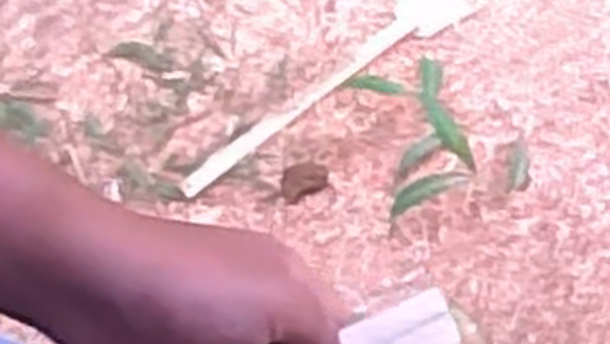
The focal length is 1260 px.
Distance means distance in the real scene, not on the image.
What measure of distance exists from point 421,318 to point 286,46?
4.040 ft

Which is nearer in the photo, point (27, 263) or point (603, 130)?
point (27, 263)

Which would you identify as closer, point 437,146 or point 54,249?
point 54,249

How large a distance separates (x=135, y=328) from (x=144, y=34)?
1320mm

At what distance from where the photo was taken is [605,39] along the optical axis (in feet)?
5.957

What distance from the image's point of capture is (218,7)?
5.990 feet

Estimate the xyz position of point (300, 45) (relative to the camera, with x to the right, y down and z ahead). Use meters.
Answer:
(-0.006, -0.180, 1.790)

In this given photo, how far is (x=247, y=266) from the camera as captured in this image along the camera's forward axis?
1.681 feet

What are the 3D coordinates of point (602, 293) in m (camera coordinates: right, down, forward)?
(0.324, 0.132, 1.353)

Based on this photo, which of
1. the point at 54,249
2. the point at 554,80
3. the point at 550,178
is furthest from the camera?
the point at 554,80

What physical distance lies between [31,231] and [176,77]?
1.299 m

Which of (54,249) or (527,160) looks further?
(527,160)

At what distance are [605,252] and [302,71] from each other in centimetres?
55.2

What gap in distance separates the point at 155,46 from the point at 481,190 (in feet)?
1.703

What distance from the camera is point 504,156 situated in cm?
162.5

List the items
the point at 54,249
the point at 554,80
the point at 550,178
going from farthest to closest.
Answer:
the point at 554,80 > the point at 550,178 > the point at 54,249

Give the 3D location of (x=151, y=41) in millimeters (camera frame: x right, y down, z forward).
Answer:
(-215, -183, 1785)

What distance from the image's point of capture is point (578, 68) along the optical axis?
1.759 meters

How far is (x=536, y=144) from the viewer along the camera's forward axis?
1628 millimetres

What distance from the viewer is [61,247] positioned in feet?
1.590

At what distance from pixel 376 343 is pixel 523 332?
0.846 m

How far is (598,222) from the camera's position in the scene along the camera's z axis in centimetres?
144.5

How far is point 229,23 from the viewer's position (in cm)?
180.7
